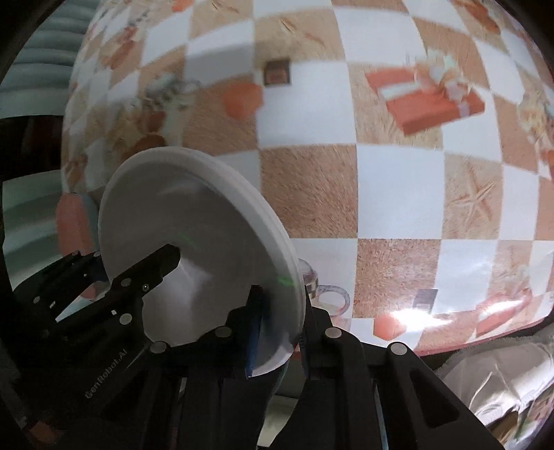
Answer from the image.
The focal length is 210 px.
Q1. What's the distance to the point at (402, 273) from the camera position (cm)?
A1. ~10.6 cm

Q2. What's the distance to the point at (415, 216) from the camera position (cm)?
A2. ~9.6 cm

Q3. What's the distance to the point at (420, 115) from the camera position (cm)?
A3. ~8.0 cm

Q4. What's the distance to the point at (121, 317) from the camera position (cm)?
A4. ~8.2 cm

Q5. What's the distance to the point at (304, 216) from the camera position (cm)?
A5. ~11.4 cm

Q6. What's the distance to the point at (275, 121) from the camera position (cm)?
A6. ~10.3 cm

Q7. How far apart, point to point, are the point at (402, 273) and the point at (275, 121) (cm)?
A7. ~11.1 cm

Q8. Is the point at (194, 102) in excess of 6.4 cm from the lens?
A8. Yes

